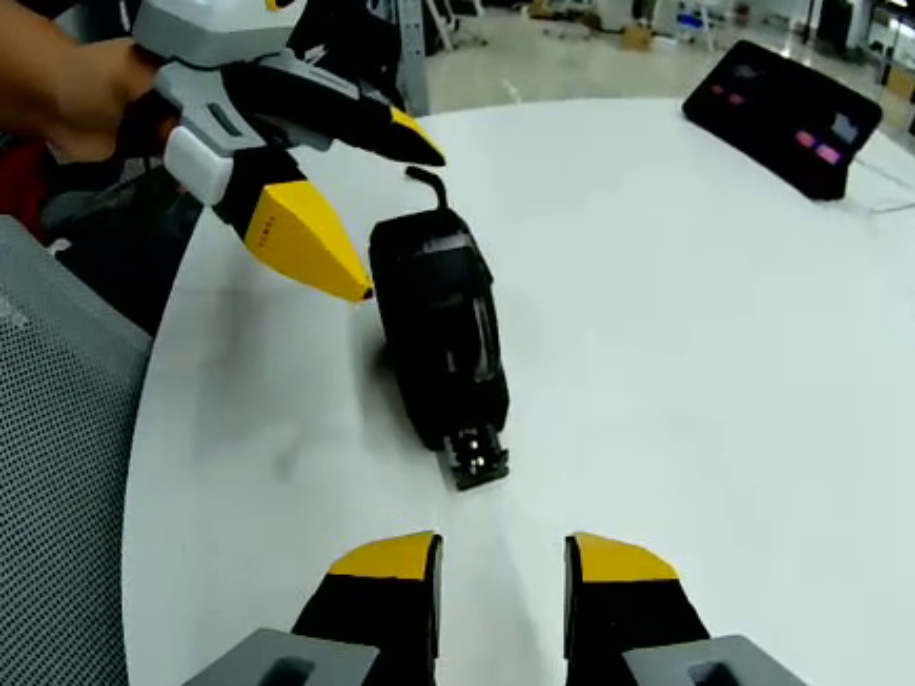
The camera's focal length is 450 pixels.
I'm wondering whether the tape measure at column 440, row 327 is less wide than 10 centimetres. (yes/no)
Yes.
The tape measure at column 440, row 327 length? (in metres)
0.121 metres.
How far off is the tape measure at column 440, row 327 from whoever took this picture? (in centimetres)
17.5 centimetres.
